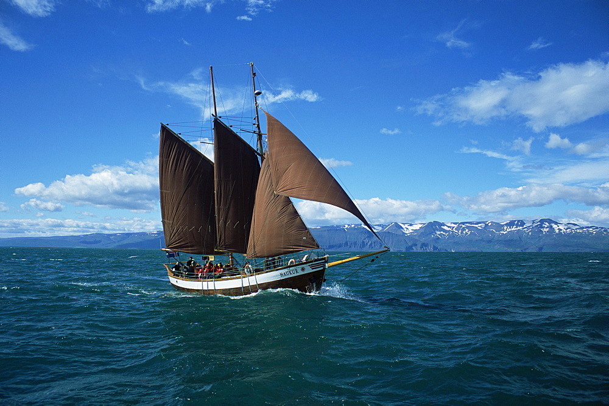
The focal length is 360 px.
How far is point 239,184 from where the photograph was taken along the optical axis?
104 ft

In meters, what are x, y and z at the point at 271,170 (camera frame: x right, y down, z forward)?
(-2.51, -2.49, 26.86)

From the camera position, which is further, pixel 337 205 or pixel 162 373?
pixel 337 205

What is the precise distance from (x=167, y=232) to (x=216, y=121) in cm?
1287

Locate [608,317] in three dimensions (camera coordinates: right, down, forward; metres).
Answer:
(17.31, 6.53, 20.27)

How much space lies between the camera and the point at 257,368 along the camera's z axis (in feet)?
44.1

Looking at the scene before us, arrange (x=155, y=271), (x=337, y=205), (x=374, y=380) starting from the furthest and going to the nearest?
1. (x=155, y=271)
2. (x=337, y=205)
3. (x=374, y=380)

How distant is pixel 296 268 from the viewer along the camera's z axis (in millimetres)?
27016

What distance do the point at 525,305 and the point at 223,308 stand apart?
2091 cm

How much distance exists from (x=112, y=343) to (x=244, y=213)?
54.0 feet

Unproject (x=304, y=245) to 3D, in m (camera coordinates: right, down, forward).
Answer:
(0.02, 3.24, 27.03)

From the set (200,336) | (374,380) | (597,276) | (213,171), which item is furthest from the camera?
(597,276)

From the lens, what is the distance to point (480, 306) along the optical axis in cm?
2439

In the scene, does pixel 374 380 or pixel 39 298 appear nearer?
pixel 374 380

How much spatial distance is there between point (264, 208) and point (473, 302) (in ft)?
55.9

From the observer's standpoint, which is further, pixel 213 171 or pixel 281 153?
pixel 213 171

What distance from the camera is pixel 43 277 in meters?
42.1

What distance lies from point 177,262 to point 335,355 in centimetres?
2630

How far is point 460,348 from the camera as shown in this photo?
15375 mm

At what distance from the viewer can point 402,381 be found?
12305 millimetres

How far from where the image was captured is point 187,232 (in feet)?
114

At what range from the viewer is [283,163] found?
86.3 ft

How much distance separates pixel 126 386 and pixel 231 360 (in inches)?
151
